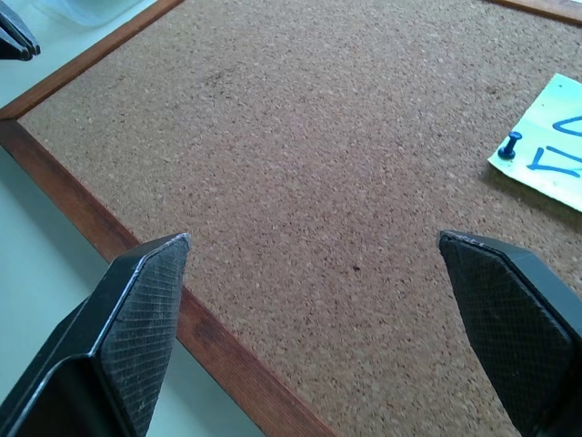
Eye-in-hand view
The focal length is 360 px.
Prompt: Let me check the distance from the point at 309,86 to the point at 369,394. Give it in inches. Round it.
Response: 7 inches

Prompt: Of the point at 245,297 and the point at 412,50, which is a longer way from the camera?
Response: the point at 412,50

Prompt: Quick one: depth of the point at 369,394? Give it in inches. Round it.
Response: 5 inches

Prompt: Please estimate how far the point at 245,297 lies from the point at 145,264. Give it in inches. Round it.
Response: 3 inches

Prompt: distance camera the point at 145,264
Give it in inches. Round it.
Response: 3 inches

